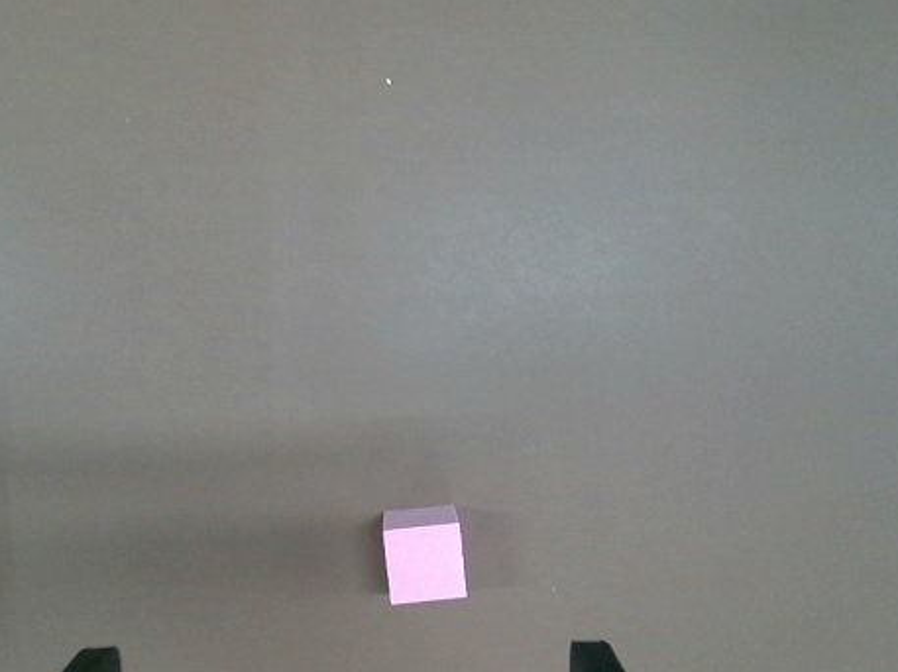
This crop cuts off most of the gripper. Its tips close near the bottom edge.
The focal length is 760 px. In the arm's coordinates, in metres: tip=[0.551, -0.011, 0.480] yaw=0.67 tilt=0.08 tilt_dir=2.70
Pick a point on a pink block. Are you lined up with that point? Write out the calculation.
Pink block: pixel (421, 535)
Where the gripper would land: (399, 423)
Gap right in the image ~ 0.019 m
Gap up in the image ~ -0.083 m
Image right, in the arm's axes = (cos(yaw), sin(yaw)) = (cos(0.67), sin(0.67)) = (0.784, 0.621)
Image up, in the arm's axes = (-sin(yaw), cos(yaw)) = (-0.621, 0.784)
Move = gap right * image right + gap up * image up = 0.019 * (0.784, 0.621) + (-0.083) * (-0.621, 0.784) = (0.066, -0.053) m
Target = tip + move = (0.551, -0.011) + (0.066, -0.053) = (0.617, -0.064) m
Distance to move = sqrt(0.066**2 + (-0.053)**2) = 0.085 m
Lined up (within 0.02 m)? 0.085 >= 0.02, so no
